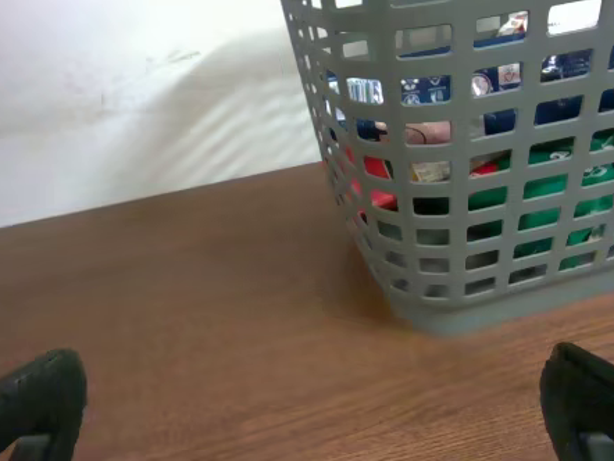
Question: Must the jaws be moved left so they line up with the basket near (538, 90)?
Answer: no

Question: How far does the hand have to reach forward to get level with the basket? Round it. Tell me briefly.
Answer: 0.15 m or so.

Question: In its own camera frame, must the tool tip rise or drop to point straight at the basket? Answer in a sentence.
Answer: Go up to aim at the basket.

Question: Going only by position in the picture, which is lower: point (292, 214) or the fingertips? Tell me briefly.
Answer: In the picture, the fingertips appear lower than point (292, 214).

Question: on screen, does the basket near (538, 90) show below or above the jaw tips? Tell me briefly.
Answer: The basket near (538, 90) appears above the jaw tips in the photo.

